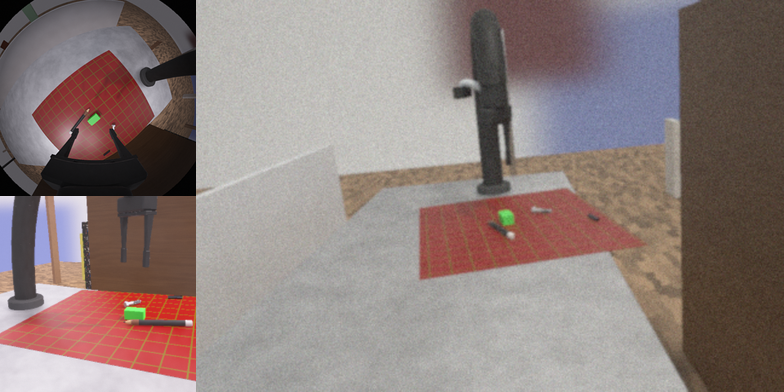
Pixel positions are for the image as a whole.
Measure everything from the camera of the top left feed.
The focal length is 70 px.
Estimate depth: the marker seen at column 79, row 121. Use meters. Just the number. 0.238
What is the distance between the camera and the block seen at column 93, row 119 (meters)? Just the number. 0.233
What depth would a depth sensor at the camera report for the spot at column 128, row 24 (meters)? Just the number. 0.968
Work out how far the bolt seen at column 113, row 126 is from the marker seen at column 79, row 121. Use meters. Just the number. 0.124
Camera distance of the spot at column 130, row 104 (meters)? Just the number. 0.264
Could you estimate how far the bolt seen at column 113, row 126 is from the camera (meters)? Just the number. 0.245
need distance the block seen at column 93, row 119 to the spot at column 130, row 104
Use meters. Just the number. 0.149
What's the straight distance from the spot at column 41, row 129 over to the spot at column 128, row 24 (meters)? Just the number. 2.258
